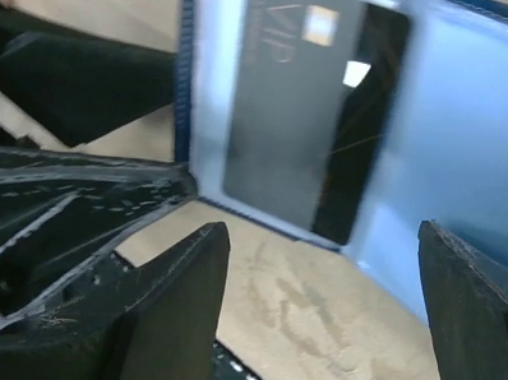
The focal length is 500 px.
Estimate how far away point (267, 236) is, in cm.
22.4
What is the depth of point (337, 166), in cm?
17.0
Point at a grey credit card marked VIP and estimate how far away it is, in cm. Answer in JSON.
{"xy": [299, 32], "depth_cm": 15.4}
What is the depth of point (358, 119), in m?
0.159
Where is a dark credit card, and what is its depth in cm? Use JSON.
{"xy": [322, 51], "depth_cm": 15.4}
